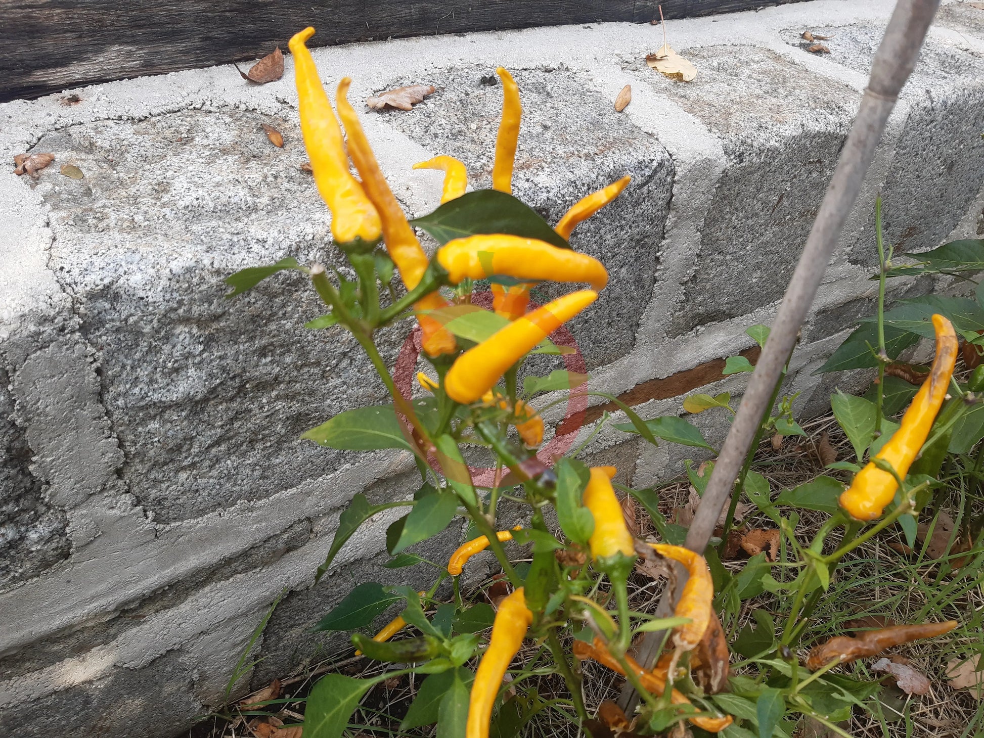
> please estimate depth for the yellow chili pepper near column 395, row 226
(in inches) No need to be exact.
About 13 inches
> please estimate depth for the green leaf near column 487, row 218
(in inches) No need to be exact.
About 13 inches
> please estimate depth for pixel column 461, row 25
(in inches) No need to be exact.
About 26 inches
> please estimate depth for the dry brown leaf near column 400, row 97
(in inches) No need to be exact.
About 22 inches
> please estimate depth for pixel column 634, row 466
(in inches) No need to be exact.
About 29 inches
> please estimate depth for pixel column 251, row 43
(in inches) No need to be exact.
About 23 inches
